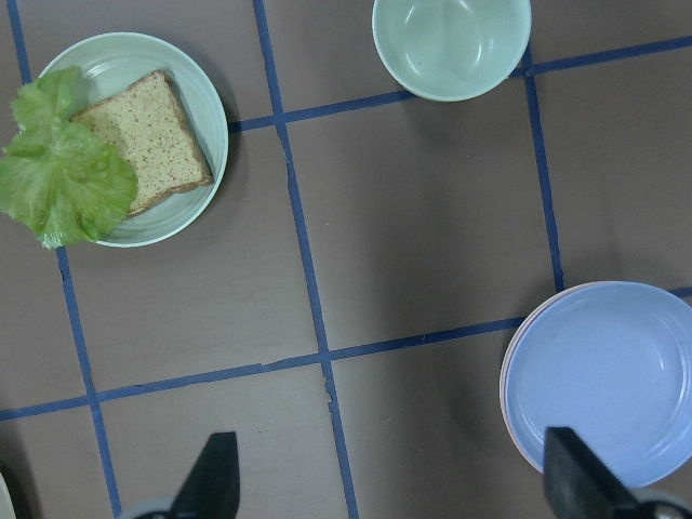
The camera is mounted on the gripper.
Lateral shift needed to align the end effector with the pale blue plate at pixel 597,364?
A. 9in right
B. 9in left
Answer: A. 9in right
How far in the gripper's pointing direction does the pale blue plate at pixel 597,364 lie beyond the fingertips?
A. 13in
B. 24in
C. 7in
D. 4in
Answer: A. 13in
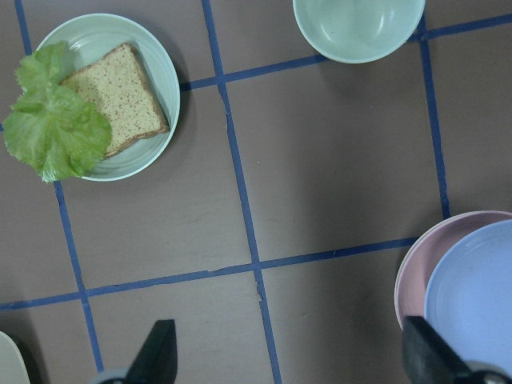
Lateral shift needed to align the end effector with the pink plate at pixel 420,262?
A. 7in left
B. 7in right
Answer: B. 7in right
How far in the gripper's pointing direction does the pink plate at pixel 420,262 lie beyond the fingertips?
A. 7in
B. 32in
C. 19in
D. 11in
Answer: D. 11in
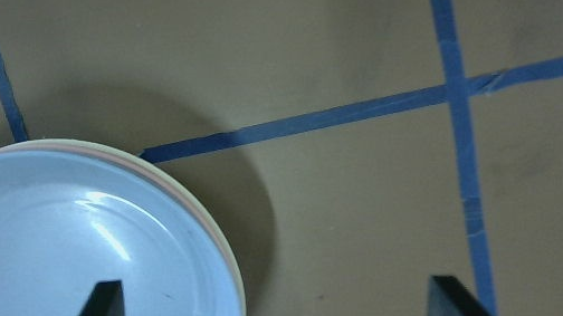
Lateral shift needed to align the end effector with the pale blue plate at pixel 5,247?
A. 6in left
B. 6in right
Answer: A. 6in left
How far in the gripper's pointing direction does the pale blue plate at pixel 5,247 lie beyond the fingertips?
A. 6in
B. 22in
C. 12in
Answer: A. 6in
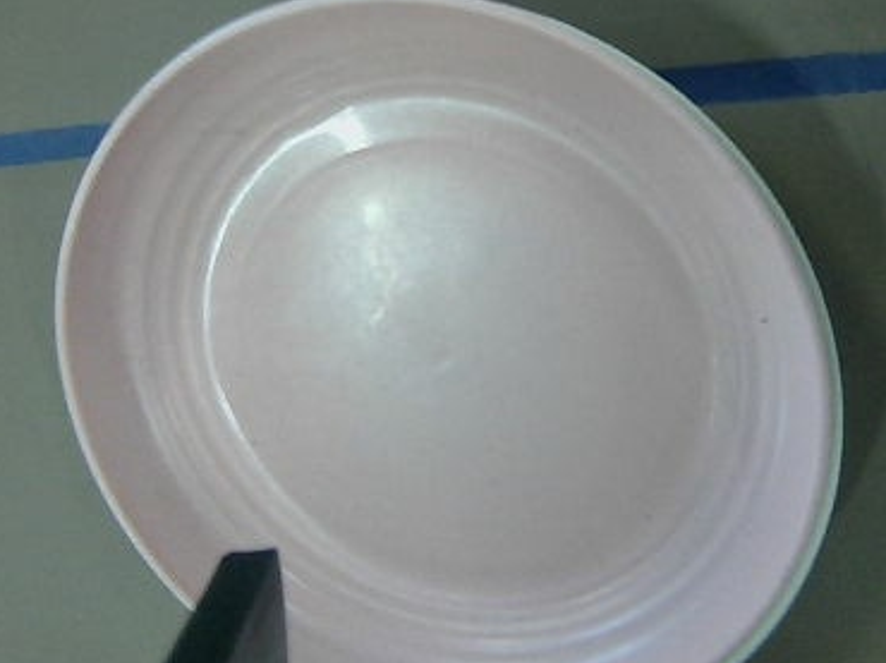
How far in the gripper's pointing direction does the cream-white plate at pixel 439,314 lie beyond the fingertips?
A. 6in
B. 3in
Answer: A. 6in
